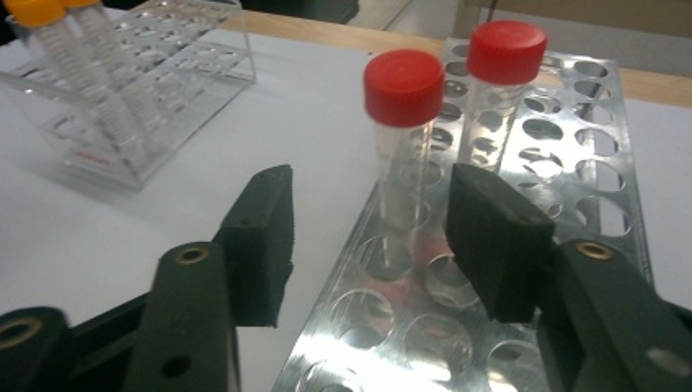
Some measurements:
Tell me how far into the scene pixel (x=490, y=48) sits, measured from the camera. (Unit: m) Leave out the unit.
0.099

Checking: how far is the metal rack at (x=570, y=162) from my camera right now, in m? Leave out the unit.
0.152

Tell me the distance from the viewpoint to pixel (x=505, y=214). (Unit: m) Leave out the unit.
0.073

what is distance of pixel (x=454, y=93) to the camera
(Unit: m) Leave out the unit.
0.194

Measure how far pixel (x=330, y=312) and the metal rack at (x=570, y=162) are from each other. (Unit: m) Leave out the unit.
0.121

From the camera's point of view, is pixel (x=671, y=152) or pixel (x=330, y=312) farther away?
pixel (x=671, y=152)

